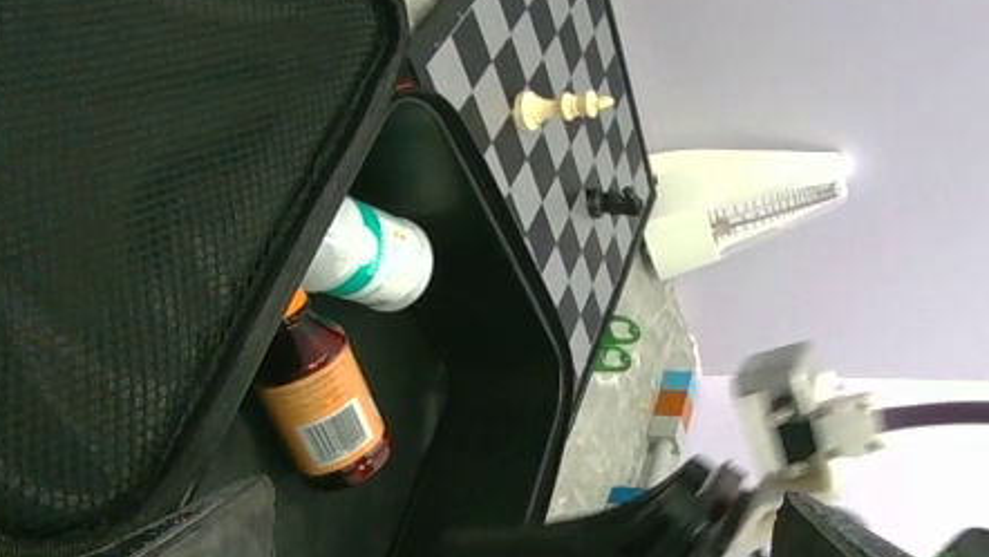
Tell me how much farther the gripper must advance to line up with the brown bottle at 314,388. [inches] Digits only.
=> 6.0
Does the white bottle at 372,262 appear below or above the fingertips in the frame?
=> above
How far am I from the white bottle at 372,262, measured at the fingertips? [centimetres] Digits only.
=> 26.4
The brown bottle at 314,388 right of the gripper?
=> no
